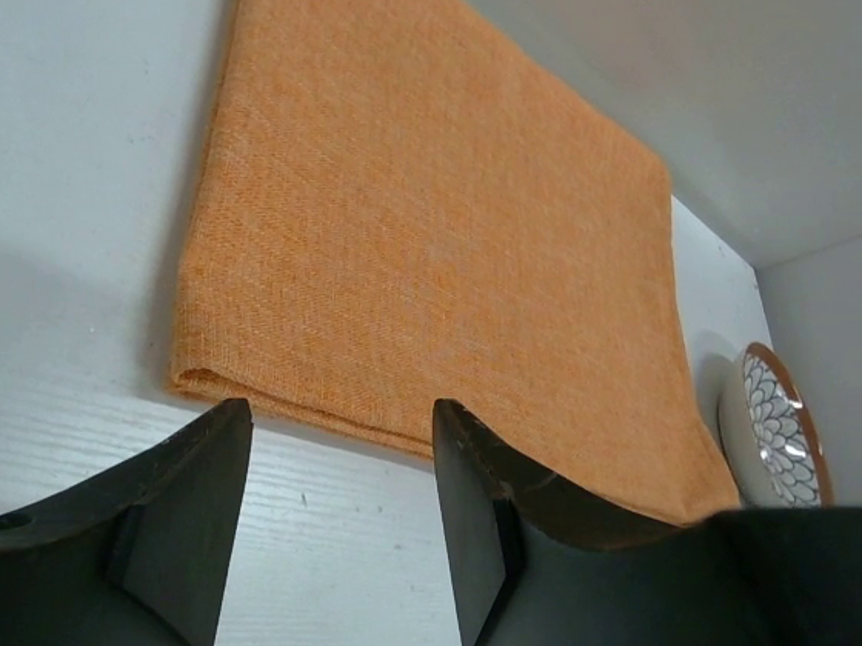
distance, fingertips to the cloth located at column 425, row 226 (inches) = 9
